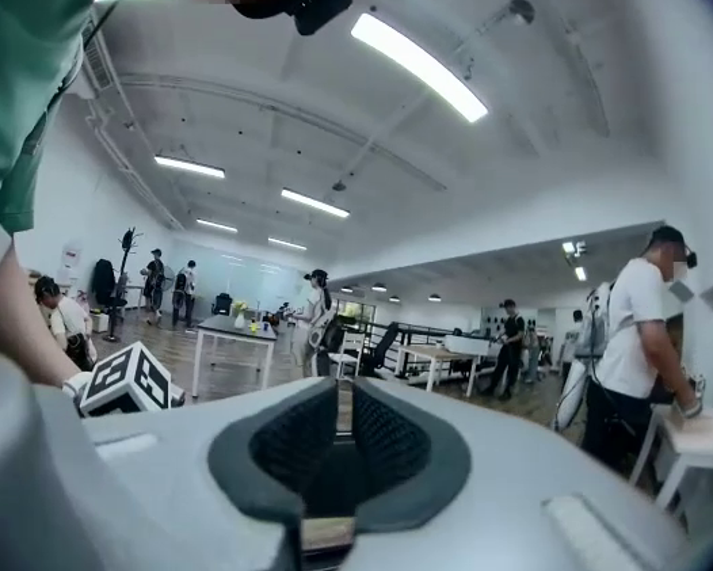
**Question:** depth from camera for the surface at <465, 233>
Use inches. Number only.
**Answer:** 111.3

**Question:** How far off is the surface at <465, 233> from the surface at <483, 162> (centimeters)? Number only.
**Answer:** 114.5

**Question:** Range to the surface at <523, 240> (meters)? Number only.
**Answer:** 2.046

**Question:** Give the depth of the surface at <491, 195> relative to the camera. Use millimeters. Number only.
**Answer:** 2495

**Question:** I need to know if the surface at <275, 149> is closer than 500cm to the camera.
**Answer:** yes

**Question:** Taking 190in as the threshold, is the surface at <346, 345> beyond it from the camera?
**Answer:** no

